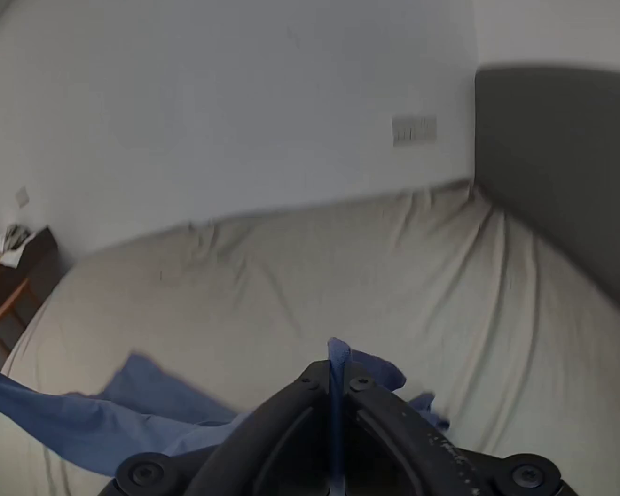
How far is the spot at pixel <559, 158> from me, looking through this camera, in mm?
About 430 mm.
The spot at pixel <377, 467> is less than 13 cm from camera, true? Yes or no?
Yes.
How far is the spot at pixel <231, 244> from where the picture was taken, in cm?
About 109.6 cm.
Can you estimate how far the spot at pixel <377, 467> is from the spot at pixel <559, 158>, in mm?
About 748 mm.
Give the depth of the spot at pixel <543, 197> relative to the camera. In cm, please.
About 52.0 cm.
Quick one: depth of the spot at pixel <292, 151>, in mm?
About 966 mm.
